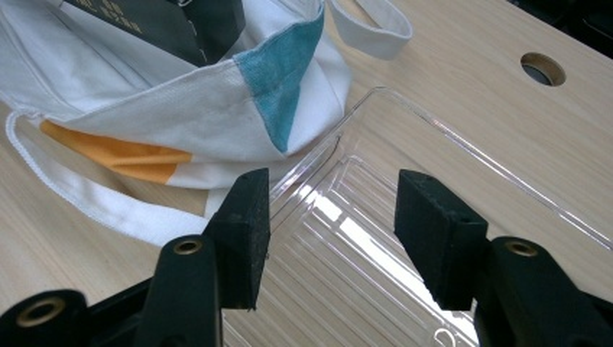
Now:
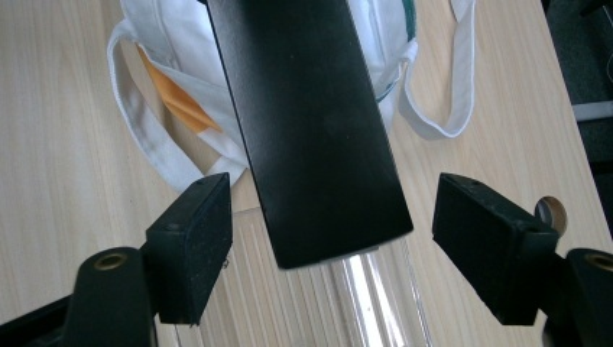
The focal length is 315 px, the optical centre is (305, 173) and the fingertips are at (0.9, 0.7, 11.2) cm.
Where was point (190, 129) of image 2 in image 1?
[155, 183]
